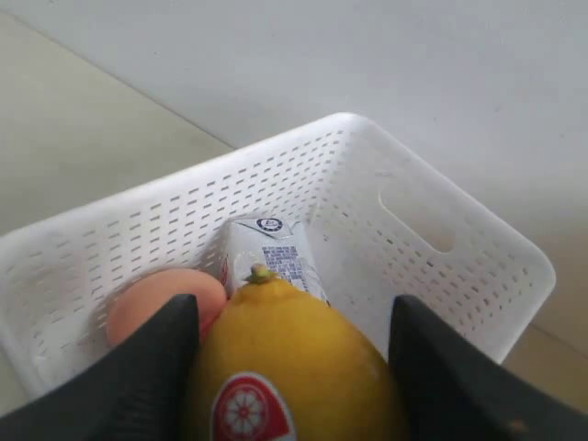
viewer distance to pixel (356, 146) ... 0.280 m
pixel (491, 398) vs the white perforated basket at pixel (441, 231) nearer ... pixel (491, 398)
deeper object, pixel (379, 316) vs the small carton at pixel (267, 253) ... the small carton at pixel (267, 253)
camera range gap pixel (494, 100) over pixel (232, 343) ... 0.156 m
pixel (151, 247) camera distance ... 0.211 m
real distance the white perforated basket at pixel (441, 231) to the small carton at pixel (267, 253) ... 0.102 m
